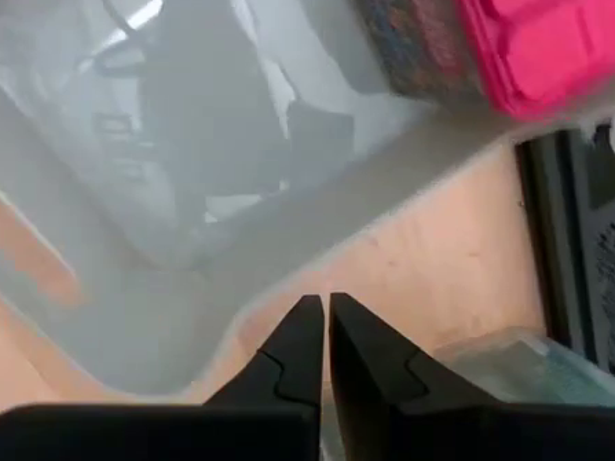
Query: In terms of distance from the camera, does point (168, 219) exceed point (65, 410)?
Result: yes
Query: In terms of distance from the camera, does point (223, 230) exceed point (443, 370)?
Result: yes
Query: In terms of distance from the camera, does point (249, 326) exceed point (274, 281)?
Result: yes
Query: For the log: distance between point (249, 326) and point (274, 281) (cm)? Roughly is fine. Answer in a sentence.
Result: From point (249, 326) to point (274, 281) it is 5 centimetres.
